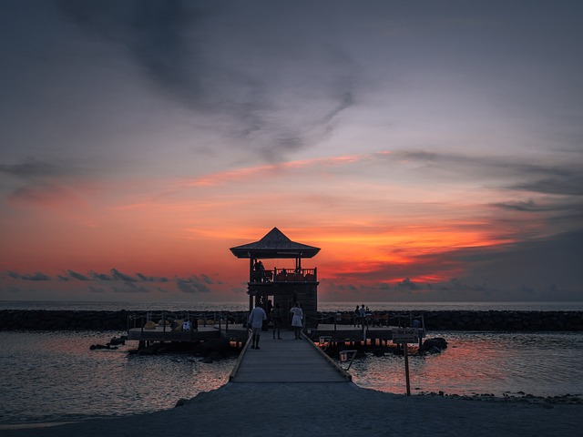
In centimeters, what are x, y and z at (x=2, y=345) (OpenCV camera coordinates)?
(-2552, 1121, 4716)

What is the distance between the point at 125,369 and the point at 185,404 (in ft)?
59.1

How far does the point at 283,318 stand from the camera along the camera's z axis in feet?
109

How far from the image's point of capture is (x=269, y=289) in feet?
110

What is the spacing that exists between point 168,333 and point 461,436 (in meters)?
29.7

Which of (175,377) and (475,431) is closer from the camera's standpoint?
(475,431)

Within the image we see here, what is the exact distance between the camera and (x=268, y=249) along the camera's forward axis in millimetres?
32750

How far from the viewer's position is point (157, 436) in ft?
34.3

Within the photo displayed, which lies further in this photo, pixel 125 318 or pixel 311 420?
pixel 125 318

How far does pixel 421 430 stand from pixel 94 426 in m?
7.07

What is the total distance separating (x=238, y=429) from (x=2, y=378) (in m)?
23.1

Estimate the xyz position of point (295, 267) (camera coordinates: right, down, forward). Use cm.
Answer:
(27, 321, 3516)

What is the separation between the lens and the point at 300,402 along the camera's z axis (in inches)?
525

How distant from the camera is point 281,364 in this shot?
63.2 ft

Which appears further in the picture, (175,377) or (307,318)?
(307,318)

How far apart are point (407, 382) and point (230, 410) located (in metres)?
5.84

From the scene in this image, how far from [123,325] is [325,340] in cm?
4457

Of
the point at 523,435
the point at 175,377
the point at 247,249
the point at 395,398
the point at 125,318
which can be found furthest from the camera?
the point at 125,318

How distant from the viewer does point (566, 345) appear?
4747 cm

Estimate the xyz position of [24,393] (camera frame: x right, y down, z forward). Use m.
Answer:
(-11.81, 7.74, 23.59)

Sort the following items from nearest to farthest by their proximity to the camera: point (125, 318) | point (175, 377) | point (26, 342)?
point (175, 377)
point (26, 342)
point (125, 318)

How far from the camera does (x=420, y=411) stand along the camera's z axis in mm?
12508

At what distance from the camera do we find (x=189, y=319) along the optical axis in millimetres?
39969
